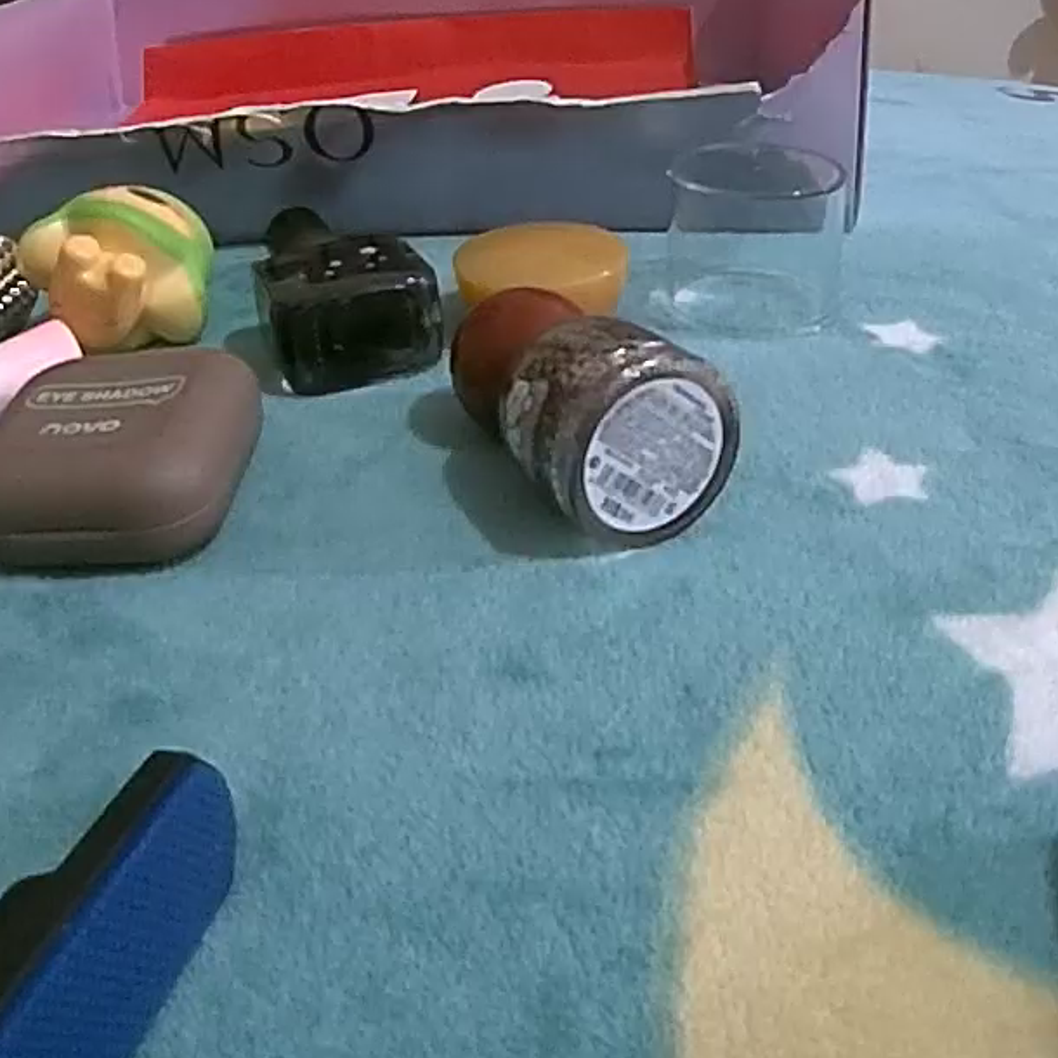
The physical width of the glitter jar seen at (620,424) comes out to 3.6 centimeters.
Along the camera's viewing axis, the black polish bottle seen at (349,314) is 19.5 centimeters out.
